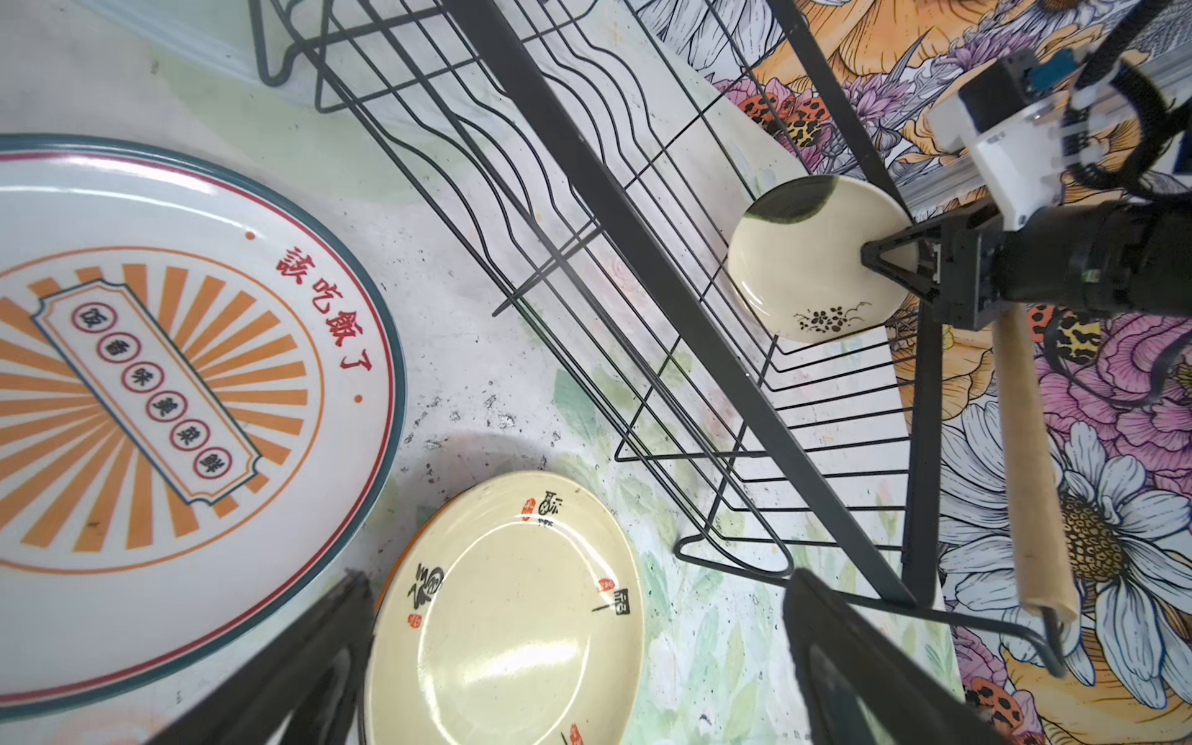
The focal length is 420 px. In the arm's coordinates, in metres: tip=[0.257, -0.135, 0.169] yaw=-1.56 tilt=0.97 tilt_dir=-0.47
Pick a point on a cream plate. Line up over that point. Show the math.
Cream plate: pixel (805, 259)
Spot straight below the gripper: (420, 564)
Gap right in the picture ~ 0.309 m
Gap up in the picture ~ 0.235 m
Picture right, in the arm's axes = (cos(yaw), sin(yaw)) = (cos(-1.56), sin(-1.56)) = (0.011, -1.000)
Picture up, in the arm's axes = (-sin(yaw), cos(yaw)) = (1.000, 0.011)
Move = gap right * picture right + gap up * picture up = 0.309 * (0.011, -1.000) + 0.235 * (1.000, 0.011) = (0.238, -0.306) m
Goal = tip + move = (0.257, -0.135) + (0.238, -0.306) = (0.495, -0.441) m
Distance to move = sqrt(0.238**2 + (-0.306)**2) = 0.388 m
Lined up before moving (within 0.02 m)? 0.388 >= 0.02, so no
